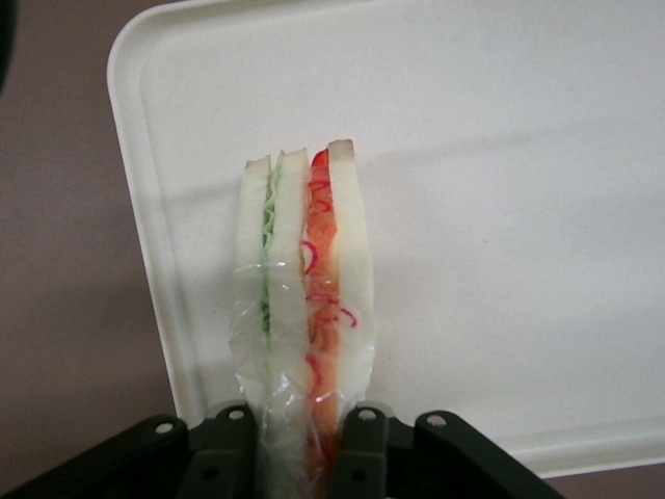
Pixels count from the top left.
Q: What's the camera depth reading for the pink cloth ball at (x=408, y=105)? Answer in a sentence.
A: I'd need a view that shows the pink cloth ball, and this one doesn't.
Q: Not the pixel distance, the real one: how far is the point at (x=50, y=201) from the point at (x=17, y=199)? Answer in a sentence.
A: In the real scene, the point at (x=50, y=201) and the point at (x=17, y=199) are separated by 18 millimetres, point to point.
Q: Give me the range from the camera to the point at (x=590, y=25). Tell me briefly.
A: The point at (x=590, y=25) sits 202 millimetres from the camera.
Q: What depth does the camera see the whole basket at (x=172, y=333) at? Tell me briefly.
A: The camera can't see the whole basket from here.
